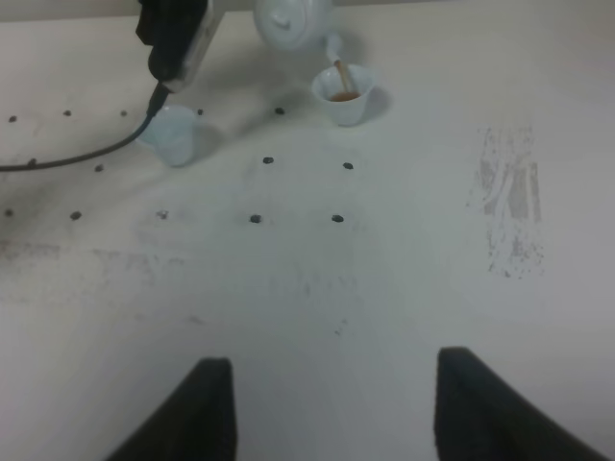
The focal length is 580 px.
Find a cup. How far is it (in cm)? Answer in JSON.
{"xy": [169, 133], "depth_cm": 54.8}
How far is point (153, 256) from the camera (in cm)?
49.0
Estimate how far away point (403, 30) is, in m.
0.657
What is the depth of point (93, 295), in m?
0.472
